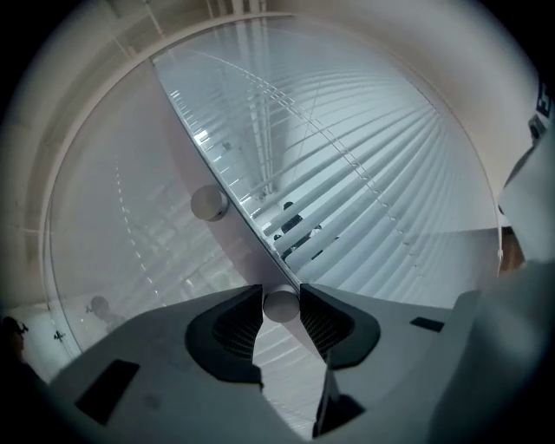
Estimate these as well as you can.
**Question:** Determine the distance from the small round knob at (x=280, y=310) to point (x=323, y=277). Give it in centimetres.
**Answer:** Approximately 6 cm.

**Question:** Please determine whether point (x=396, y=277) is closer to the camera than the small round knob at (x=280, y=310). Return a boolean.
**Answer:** False

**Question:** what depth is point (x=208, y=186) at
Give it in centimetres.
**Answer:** Approximately 10 cm.

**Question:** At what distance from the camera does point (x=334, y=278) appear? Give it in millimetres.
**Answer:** Approximately 131 mm.

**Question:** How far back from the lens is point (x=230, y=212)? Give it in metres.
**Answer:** Approximately 0.12 m.

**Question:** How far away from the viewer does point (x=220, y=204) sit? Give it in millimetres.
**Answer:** Approximately 102 mm.

